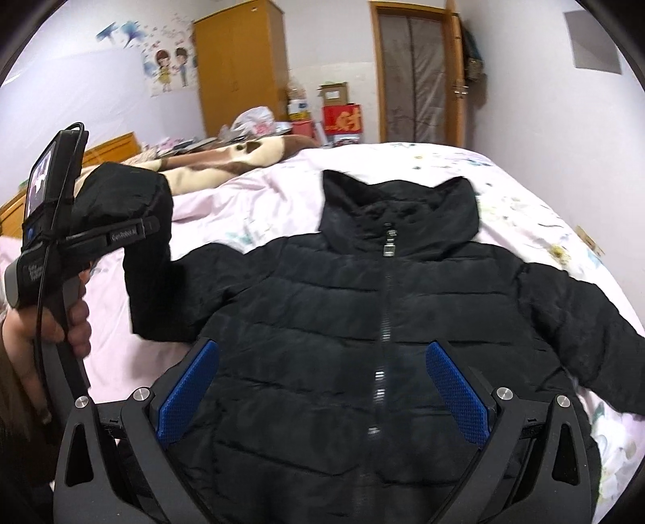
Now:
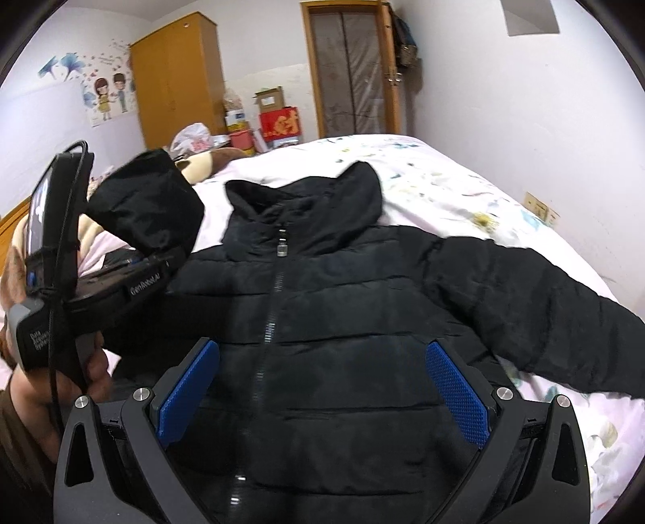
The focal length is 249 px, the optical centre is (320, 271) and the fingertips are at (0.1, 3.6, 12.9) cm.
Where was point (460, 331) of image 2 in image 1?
[544, 347]
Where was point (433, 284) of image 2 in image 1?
[527, 304]
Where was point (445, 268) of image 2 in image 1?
[536, 291]
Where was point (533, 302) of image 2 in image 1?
[595, 330]
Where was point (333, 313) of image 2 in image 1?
[445, 319]
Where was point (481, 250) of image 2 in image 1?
[559, 279]
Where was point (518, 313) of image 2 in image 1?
[586, 338]
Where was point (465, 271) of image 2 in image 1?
[550, 296]
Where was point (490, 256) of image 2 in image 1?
[566, 285]
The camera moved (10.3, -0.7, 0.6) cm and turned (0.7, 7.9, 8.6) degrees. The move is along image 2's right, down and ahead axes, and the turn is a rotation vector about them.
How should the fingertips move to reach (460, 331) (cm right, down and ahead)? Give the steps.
Match in image 1: (544, 347)
Lens distortion: too large to triangulate
Depth ≈ 22.9 cm
Right of the camera ≈ 14.9 cm
Down from the camera ≈ 6.4 cm
From the fingertips = (right, down, depth) − fingertips = (14.9, 6.4, 22.9) − (0.1, 3.6, 12.9) = (14.8, 2.8, 10.0) cm
If I closed now, would that point be between the fingertips? no
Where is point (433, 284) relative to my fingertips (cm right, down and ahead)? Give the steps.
Match in image 1: (527, 304)
Lens distortion: too large to triangulate
Depth ≈ 27.0 cm
Right of the camera ≈ 13.1 cm
Down from the camera ≈ 1.5 cm
From the fingertips = (right, down, depth) − fingertips = (13.1, 1.5, 27.0) − (0.1, 3.6, 12.9) = (13.0, -2.1, 14.1) cm
If I closed now, would that point be between the fingertips? no
